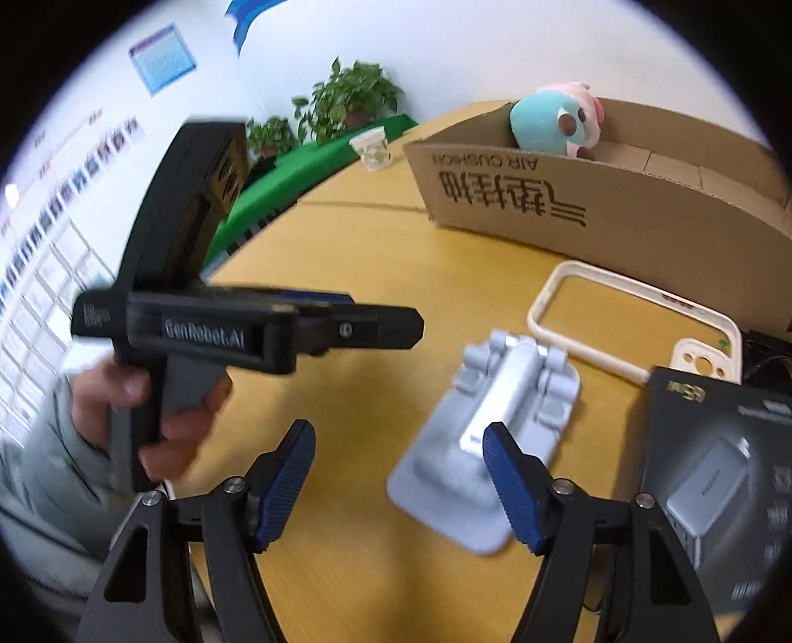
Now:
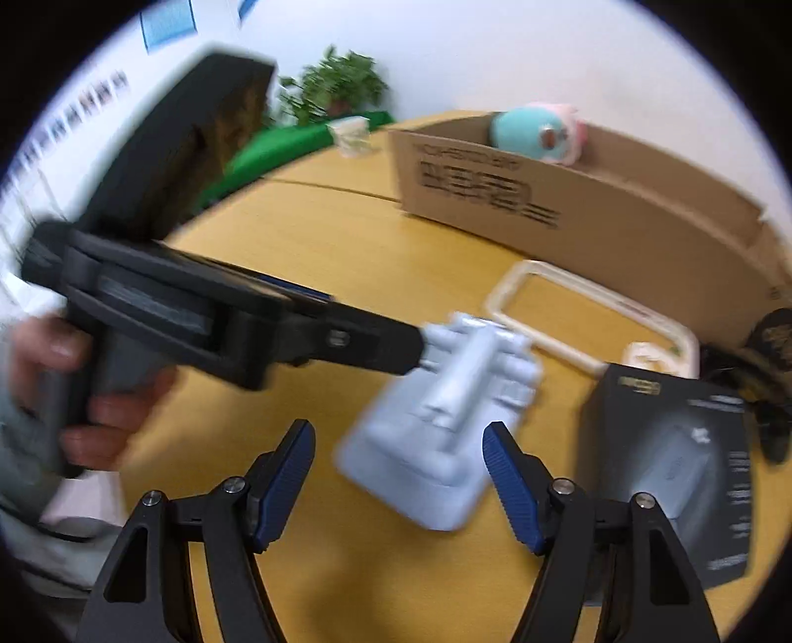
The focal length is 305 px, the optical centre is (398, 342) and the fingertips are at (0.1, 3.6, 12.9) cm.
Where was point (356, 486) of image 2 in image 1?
[407, 512]
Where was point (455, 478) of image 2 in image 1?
[493, 505]
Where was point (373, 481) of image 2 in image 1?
[422, 508]
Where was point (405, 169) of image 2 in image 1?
[425, 182]
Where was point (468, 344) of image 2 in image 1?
[505, 363]
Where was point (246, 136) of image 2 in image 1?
[244, 181]
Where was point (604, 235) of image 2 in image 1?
[636, 228]
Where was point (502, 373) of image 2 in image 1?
[540, 390]
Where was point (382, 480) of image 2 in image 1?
[429, 506]
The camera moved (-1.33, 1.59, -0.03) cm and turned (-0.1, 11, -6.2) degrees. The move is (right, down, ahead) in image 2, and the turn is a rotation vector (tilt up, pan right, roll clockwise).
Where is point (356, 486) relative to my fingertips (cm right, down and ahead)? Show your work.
Same point in image 1: (407, 512)
Lens distortion: significant, but it mostly cancels in the depth
Without the rotation = (407, 512) rotated by (0.1, -11, 6.2) degrees = (329, 511)
Shift in x = 329 − 356 = -27 px
Pixels from centre = 329 − 398 = -69 px
Depth = (focal length × move right − pixels from centre × move ahead) / shift = (305 × (-1.33) − (-69) × (-0.03)) / (-27) = (-405.65 − 2.07) / (-27) = -407.72 / (-27) = 15.1 cm
Right of the camera ≈ -2.2 cm
Down from the camera ≈ 7.8 cm
From the fingertips = (right, down, depth) − fingertips = (-2.2, 7.8, 15.1) − (0.1, 3.6, 12.9) = (-2.3, 4.2, 2.2) cm
Would the fingertips close on that exact spot? no
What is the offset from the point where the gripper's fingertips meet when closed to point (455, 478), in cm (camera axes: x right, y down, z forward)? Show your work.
Same point in image 1: (493, 505)
Lens distortion: too large to triangulate
Depth ≈ 12.3 cm
Right of the camera ≈ 2.5 cm
Down from the camera ≈ 6.0 cm
From the fingertips = (right, down, depth) − fingertips = (2.5, 6.0, 12.3) − (0.1, 3.6, 12.9) = (2.4, 2.4, -0.6) cm
Would the fingertips close on that exact spot? no
